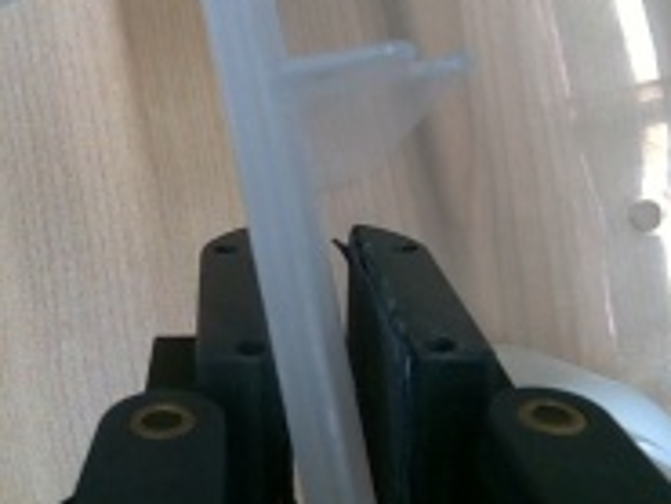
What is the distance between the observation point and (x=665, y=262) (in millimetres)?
170

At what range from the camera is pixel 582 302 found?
6.65 inches

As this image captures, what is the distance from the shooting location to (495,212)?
16.8cm

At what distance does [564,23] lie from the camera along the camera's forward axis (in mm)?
169

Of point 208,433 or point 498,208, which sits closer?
point 208,433

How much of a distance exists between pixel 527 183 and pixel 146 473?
4.99 inches

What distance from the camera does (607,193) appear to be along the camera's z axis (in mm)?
169

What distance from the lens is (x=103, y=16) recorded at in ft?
0.536

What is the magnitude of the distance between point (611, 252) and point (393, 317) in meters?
0.105

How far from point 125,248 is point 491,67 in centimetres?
8.6

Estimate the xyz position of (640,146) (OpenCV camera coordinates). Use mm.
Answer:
(62, -22, 170)

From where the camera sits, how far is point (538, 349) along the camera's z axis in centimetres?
16.8

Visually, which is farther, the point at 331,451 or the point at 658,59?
the point at 658,59

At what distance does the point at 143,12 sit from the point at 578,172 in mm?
97

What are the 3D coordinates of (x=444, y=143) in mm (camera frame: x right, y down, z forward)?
(22, -23, 167)

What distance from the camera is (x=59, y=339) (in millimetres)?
163

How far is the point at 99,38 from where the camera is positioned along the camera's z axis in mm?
163

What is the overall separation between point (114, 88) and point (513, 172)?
8.5 cm

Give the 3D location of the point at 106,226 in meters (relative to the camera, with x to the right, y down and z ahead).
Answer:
(-0.049, -0.005, 0.163)
